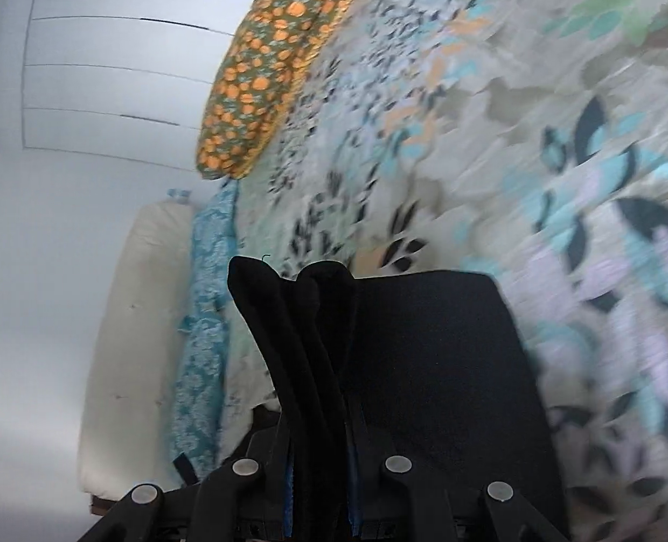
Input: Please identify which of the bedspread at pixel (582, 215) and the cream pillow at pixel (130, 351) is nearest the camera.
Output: bedspread
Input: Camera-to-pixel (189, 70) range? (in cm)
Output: 183.7
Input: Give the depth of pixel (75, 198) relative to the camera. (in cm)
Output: 181.2
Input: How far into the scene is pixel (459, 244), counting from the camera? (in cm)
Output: 26.7
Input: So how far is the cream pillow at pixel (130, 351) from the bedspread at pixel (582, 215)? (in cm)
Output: 152.2
